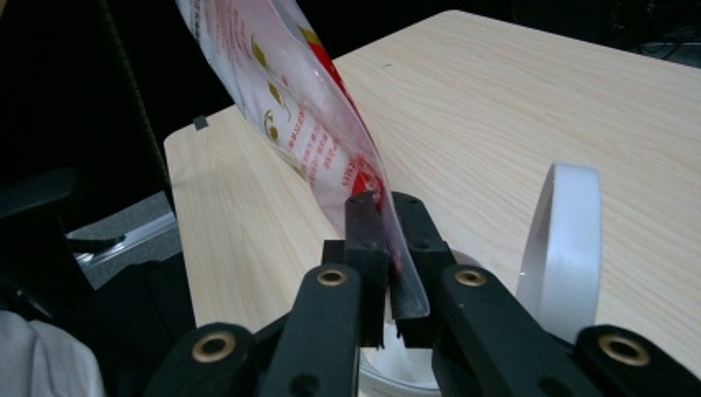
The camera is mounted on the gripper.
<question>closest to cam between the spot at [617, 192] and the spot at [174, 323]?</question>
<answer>the spot at [617, 192]</answer>
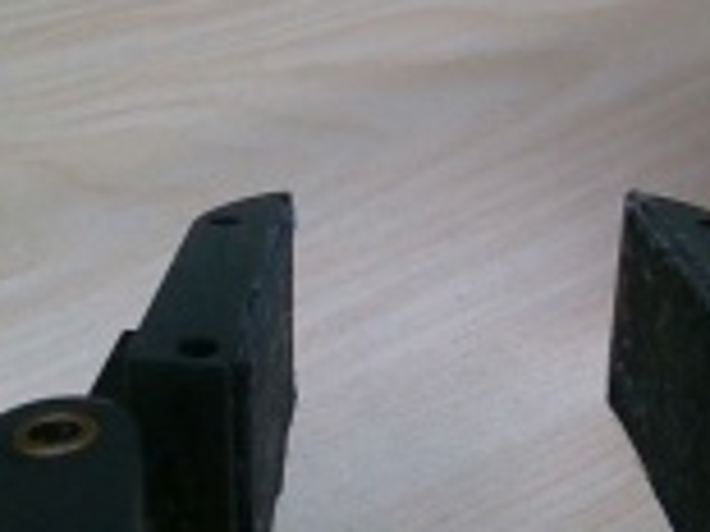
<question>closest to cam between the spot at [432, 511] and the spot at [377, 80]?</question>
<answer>the spot at [432, 511]</answer>
